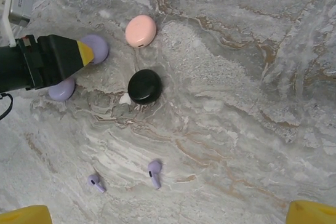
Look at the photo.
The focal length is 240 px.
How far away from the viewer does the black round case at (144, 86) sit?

31.8 centimetres from the camera.

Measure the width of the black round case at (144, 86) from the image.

It's about 4.9 centimetres across.

